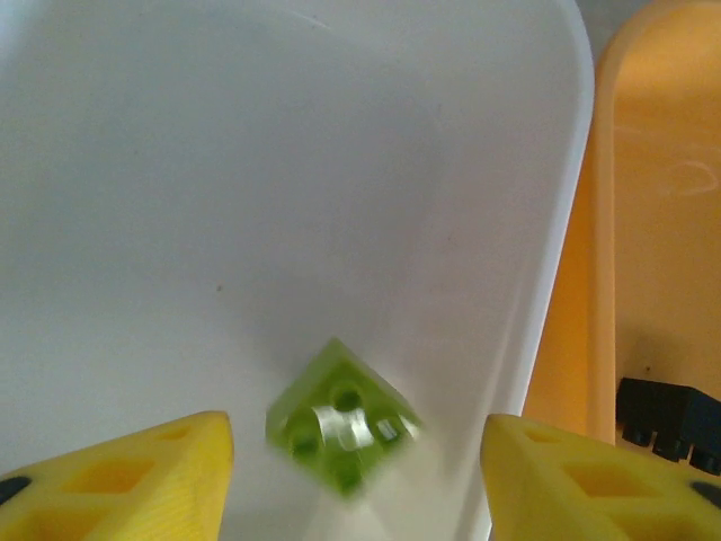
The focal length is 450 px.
Homework: in the wrist camera image, how far above or below the gripper axis is the white tray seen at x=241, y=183? Report lengths in inches. Up 1.2 in.
Determine whether the lime green brick is within 0.9 in of the end-effector fingertips. True or false? False.
Advance the TCP 2.6 in along its approach direction: would it remain short of the white tray? True or false? True.
